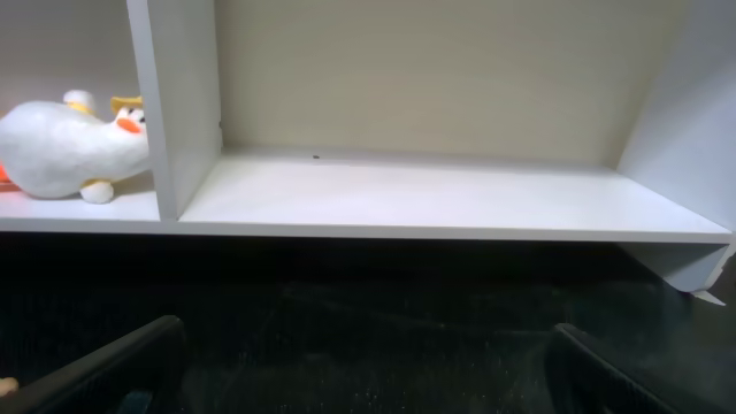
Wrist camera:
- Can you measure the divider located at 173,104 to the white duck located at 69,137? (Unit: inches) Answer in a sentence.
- The real-world distance between the divider located at 173,104 and the white duck located at 69,137 is approximately 3.4 in.
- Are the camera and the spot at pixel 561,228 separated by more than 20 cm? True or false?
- true
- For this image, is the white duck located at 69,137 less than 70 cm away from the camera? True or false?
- true
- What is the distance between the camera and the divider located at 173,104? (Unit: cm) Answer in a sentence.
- The divider located at 173,104 lies at roughly 28.1 cm from the camera.
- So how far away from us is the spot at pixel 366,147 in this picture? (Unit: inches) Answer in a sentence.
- The range from the camera to the spot at pixel 366,147 is 19.4 in.
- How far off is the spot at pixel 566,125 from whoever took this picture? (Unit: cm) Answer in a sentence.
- The depth of the spot at pixel 566,125 is 50.7 cm.
